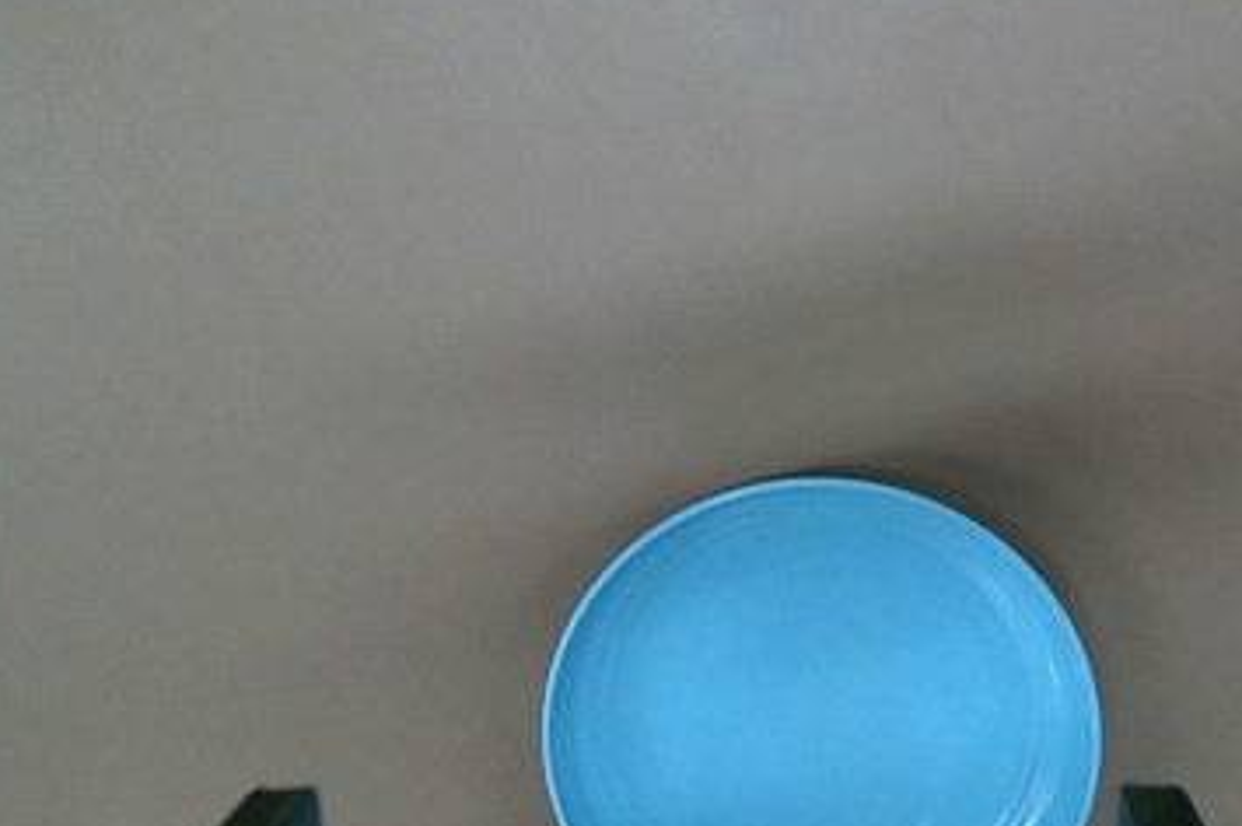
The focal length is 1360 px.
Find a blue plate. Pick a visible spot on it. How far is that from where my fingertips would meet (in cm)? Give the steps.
Where the fingertips would meet: at (723, 818), depth ≈ 16.4 cm
Blue plate: at (823, 708), depth ≈ 49.6 cm
Forward = object depth - fingertip depth = 49.6 - 16.4 = 33.2 cm
Right of the fingertips ≈ 1.6 cm
Down from the fingertips ≈ 8.5 cm
Total distance = √(forward² + right² + down²) = √(33.2² + 1.6² + 8.5²) = 34.3 cm
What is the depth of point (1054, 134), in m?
0.465
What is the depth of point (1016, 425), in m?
0.483
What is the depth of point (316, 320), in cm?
48.1
